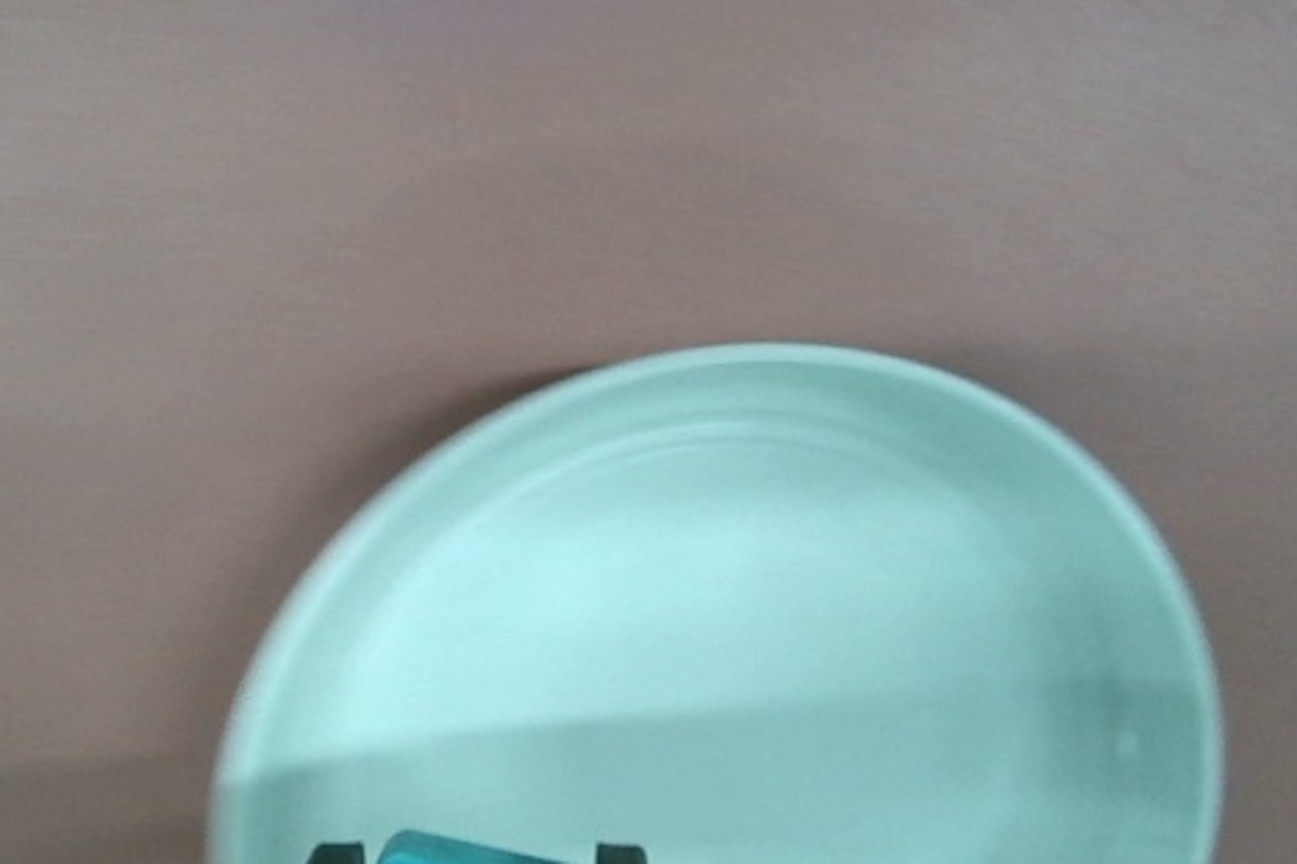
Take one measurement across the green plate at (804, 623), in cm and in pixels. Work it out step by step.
Real size ≈ 18.3 cm
Edges: (294, 598), (1217, 781)
Apparent size = √((1217 − 294)² + (781 − 598)²) = 941 px
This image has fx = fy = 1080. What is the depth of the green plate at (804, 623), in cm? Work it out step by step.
Depth = focal length × real size ÷ apparent size = 1080 × 18.3 ÷ 941 = 21.0 cm
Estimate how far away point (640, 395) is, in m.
0.19
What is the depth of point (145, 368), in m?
0.20
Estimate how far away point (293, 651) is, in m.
0.19
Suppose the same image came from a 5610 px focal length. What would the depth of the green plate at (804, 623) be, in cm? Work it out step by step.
Depth = focal length × real size ÷ apparent size = 5610 × 18.3 ÷ 941 = 109.1 cm
